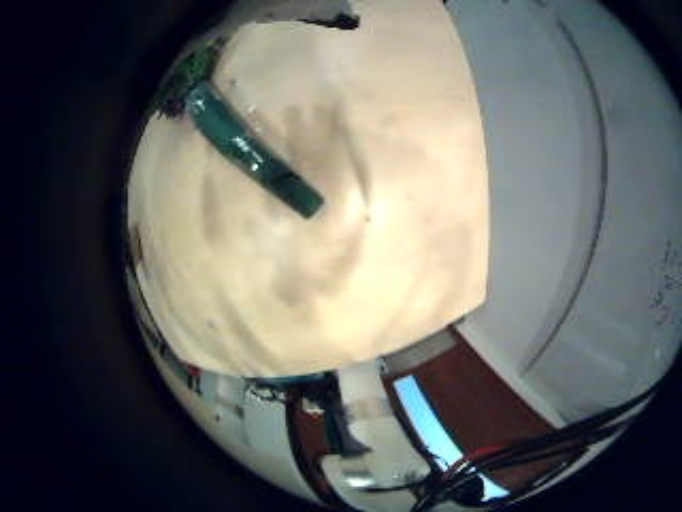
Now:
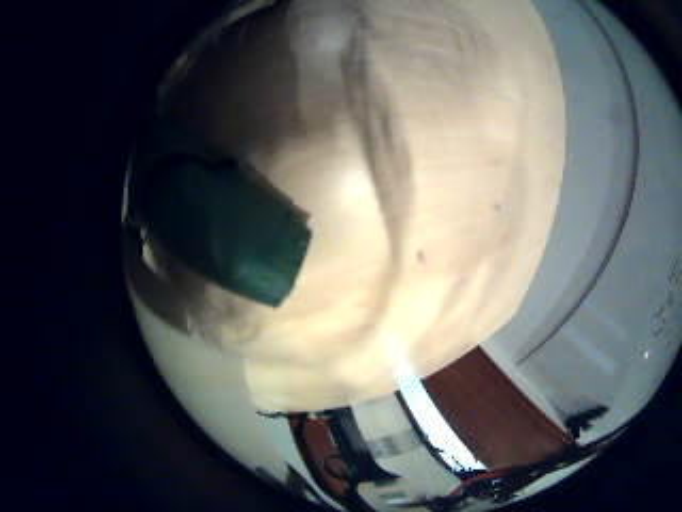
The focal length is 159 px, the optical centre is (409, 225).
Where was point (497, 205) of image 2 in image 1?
[410, 200]
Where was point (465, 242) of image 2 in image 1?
[393, 218]
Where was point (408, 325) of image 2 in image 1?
[369, 265]
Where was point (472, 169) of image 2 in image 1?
[389, 185]
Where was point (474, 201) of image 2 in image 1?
[393, 198]
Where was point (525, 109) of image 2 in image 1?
[425, 150]
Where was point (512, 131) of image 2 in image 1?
[414, 164]
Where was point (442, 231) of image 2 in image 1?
[378, 211]
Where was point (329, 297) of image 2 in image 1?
[331, 236]
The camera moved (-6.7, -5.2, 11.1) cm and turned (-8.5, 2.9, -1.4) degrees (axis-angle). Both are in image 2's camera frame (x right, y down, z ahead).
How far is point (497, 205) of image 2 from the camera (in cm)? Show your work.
Same point in image 1: (410, 200)
Lens distortion: too large to triangulate
Estimated depth ≈ 9.8 cm
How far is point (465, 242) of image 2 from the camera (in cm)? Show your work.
Same point in image 1: (393, 218)
Lens distortion: small
Without the rotation = (393, 218) rotated by (8.5, -2.9, 1.4) degrees = (385, 193)
Parallax in x = 385 − 465 = -80 px
Pixels from centre = 385 − 409 = -24 px
Depth = (focal length × move right − pixels from centre × move ahead) / parallax = (159 × (-6.7) − (-24) × 11.1) / (-80) = (-1065.3 − (-266.4)) / (-80) = -798.9 / (-80) = 10.0 cm
